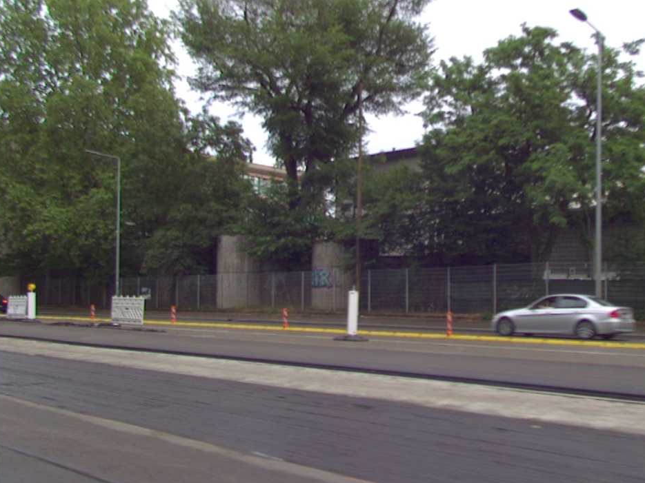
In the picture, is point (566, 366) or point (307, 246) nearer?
point (566, 366)

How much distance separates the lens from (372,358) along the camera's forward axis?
1337 cm

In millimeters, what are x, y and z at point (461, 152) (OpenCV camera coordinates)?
(5987, -3715, 29345)

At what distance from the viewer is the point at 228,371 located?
13.1m

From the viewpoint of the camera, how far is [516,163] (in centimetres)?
3162

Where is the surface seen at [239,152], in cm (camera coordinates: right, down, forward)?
(-599, -632, 5165)

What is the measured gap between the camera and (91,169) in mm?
52949

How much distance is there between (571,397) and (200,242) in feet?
129

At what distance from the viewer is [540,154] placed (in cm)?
2674

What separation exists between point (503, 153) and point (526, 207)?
4.26 metres

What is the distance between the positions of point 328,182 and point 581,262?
15.3 meters

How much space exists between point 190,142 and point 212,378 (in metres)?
38.3

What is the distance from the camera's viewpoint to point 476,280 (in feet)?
112

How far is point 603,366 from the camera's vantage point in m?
10.9

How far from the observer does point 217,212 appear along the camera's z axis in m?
49.1

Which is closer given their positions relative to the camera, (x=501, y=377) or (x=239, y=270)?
(x=501, y=377)

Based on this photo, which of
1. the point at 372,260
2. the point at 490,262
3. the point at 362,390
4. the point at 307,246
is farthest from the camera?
the point at 307,246

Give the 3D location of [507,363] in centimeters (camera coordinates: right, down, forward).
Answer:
(321, 205, 1161)

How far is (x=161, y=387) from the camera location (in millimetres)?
11276

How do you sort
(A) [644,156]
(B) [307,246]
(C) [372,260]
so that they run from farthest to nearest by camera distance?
1. (B) [307,246]
2. (C) [372,260]
3. (A) [644,156]

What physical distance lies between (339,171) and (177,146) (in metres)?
14.9

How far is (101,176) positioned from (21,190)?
5.85 m

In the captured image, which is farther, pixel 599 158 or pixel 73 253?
pixel 73 253
